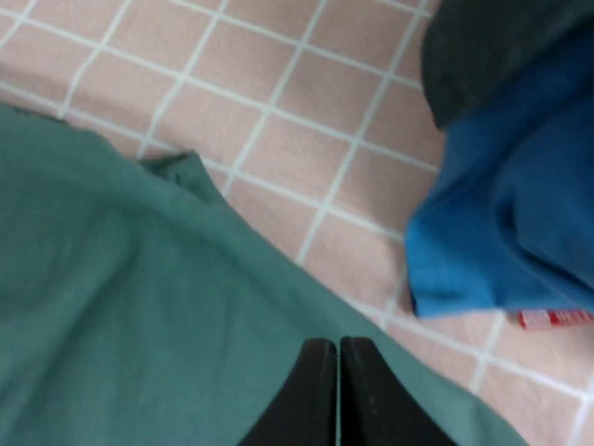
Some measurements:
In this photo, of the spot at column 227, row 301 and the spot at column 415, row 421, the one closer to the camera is the spot at column 415, row 421.
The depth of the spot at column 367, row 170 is two hundred sixty-one millimetres.
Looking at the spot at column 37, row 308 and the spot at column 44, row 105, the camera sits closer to the spot at column 37, row 308.
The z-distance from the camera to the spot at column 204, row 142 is two hundred seventy-one millimetres.
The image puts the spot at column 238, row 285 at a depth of two hundred fifty-two millimetres.
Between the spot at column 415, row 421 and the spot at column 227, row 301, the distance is one hundred seventy-six millimetres.
